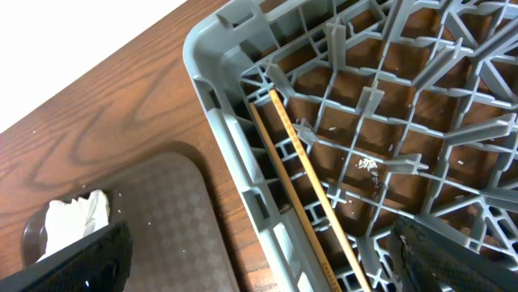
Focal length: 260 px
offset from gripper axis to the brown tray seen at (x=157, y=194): 0.12 m left, 0.12 m down
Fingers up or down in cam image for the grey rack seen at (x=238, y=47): up
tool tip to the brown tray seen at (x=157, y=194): 0.26 m
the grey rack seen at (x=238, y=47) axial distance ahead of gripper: 0.19 m
